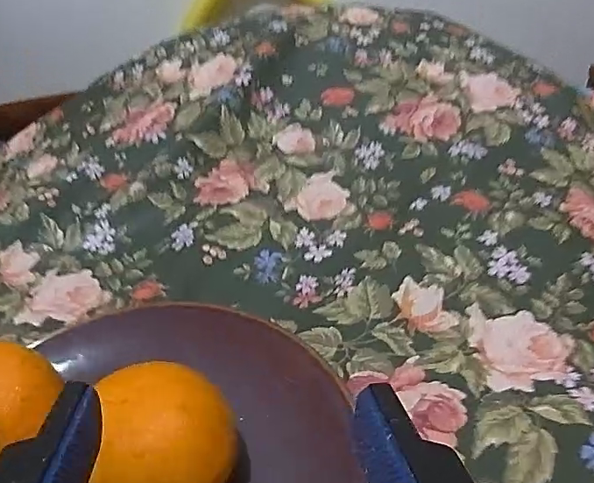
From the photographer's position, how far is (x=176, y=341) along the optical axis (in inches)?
9.64

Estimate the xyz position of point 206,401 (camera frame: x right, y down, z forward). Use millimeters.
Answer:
(-30, 55, 178)

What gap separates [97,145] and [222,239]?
0.705 feet

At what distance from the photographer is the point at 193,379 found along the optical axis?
185 millimetres

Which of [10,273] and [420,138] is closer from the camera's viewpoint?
[10,273]

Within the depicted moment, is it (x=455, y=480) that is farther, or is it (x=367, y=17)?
(x=367, y=17)

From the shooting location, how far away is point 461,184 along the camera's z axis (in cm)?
35.2

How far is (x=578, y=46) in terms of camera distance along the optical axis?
125.4 centimetres

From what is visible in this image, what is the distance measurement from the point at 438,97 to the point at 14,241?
353mm

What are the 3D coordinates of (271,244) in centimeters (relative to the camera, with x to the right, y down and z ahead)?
(-1.6, 0.2, 33.2)

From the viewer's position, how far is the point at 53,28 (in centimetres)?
135.0

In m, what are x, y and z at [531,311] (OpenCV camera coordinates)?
(0.125, 0.035, 0.266)

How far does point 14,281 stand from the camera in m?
0.320

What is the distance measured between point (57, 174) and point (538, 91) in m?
0.442

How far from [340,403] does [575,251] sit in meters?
0.190

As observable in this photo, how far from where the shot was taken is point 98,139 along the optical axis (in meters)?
0.478

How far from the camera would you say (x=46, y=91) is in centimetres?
148.3

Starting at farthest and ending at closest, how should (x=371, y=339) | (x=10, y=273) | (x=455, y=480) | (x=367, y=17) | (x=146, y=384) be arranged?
(x=367, y=17)
(x=10, y=273)
(x=371, y=339)
(x=146, y=384)
(x=455, y=480)

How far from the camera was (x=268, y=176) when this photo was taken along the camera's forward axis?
1.248 feet

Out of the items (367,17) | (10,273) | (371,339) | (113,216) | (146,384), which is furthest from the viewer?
(367,17)

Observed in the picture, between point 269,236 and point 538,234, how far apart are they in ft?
0.554

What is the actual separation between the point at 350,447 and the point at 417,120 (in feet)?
0.981
